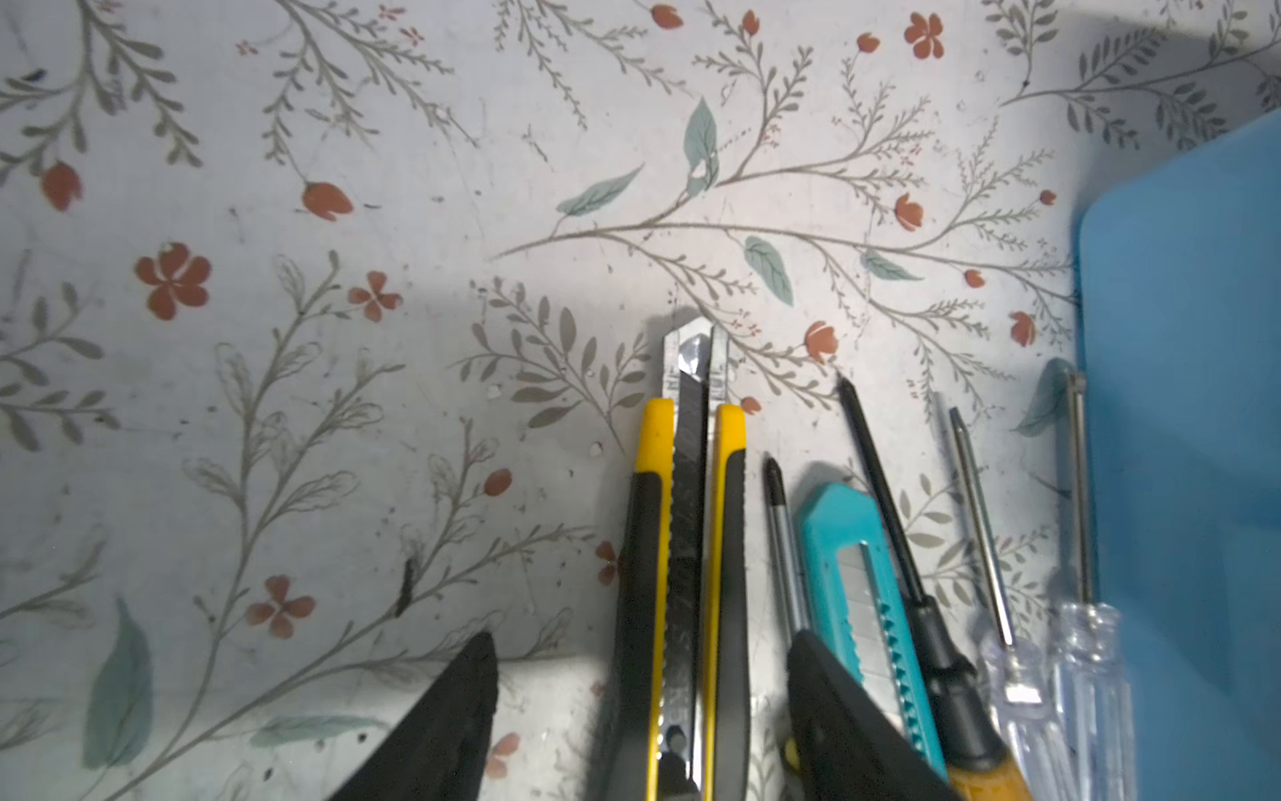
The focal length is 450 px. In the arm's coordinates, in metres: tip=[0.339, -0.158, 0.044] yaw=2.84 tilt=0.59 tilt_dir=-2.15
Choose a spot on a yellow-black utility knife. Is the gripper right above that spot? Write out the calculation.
Yellow-black utility knife: at (686, 528)
Going straight down, the gripper lands at: (624, 627)
Error right in the picture ≈ 0.018 m
Error up in the picture ≈ 0.021 m
Picture right, in the arm's axes = (cos(yaw), sin(yaw)) = (cos(2.84), sin(2.84)) = (-0.955, 0.297)
Picture up, in the arm's axes = (-sin(yaw), cos(yaw)) = (-0.297, -0.955)
Move = error right * picture right + error up * picture up = 0.018 * (-0.955, 0.297) + 0.021 * (-0.297, -0.955) = (-0.023, -0.015) m
Goal = tip + move = (0.339, -0.158) + (-0.023, -0.015) = (0.316, -0.173) m
Length of the move = sqrt((-0.023)^2 + (-0.015)^2) = 0.027 m
Lined up (within 0.02 m)? 0.027 >= 0.02, so no
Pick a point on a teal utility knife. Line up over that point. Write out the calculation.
Teal utility knife: at (852, 576)
Going straight down, the gripper lands at: (624, 627)
Error right in the picture ≈ 0.069 m
Error up in the picture ≈ 0.007 m
Picture right, in the arm's axes = (cos(yaw), sin(yaw)) = (cos(2.84), sin(2.84)) = (-0.955, 0.297)
Picture up, in the arm's axes = (-sin(yaw), cos(yaw)) = (-0.297, -0.955)
Move = error right * picture right + error up * picture up = 0.069 * (-0.955, 0.297) + 0.007 * (-0.297, -0.955) = (-0.068, 0.014) m
Goal = tip + move = (0.339, -0.158) + (-0.068, 0.014) = (0.271, -0.144) m
Length of the move = sqrt((-0.068)^2 + 0.014^2) = 0.069 m
Lined up before the move (within 0.02 m)? 0.069 >= 0.02, so no
